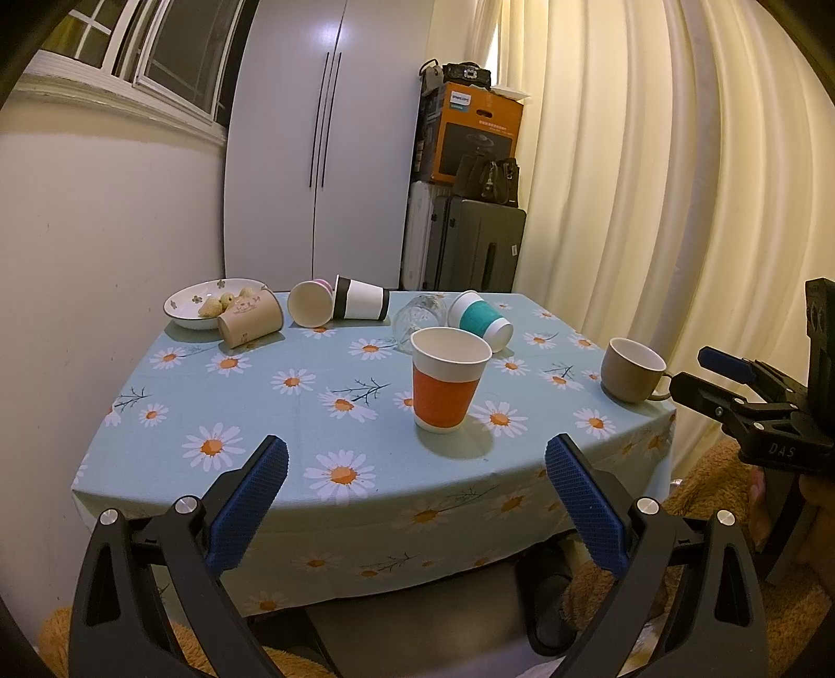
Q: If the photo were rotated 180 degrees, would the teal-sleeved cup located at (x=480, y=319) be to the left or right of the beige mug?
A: Right
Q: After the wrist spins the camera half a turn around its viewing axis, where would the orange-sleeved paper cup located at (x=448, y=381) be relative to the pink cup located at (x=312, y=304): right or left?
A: Left
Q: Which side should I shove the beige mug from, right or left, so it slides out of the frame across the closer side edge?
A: Left
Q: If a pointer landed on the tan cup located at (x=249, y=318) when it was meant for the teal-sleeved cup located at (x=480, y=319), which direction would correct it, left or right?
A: Right
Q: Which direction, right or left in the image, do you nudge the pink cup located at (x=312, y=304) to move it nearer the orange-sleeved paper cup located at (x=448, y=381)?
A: Right
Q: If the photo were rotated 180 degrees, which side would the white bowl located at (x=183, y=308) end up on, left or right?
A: Right
